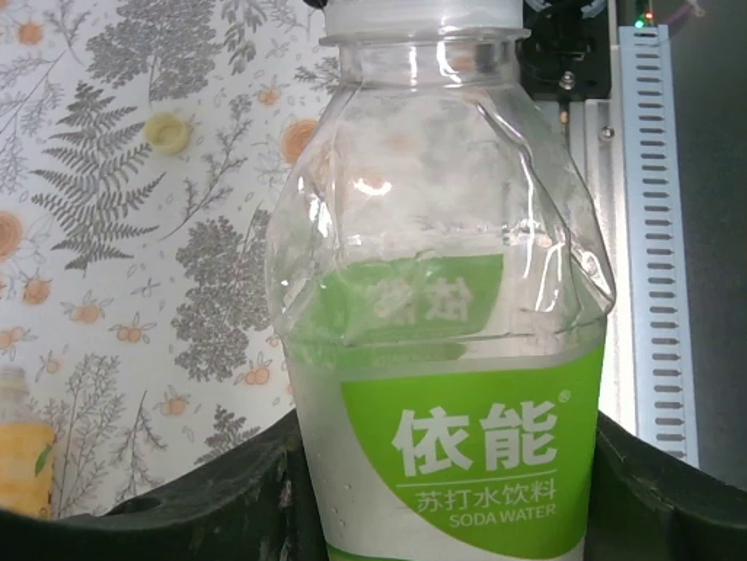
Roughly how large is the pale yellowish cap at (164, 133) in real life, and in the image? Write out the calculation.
Real span ≈ 3.0 cm
Endpoints: (154, 147), (179, 117)
Apparent span = sqrt((179 - 154)^2 + (147 - 117)^2) = 39 px
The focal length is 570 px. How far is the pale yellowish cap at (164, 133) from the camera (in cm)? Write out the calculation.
Depth = focal length * real span / apparent span = 570 * 3.0 / 39 = 43.8 cm
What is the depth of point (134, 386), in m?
0.388
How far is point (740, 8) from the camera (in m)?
0.464
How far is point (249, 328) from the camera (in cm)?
39.8
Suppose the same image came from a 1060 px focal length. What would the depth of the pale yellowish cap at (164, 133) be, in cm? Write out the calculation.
Depth = focal length * real span / apparent span = 1060 * 3.0 / 39 = 81.5 cm
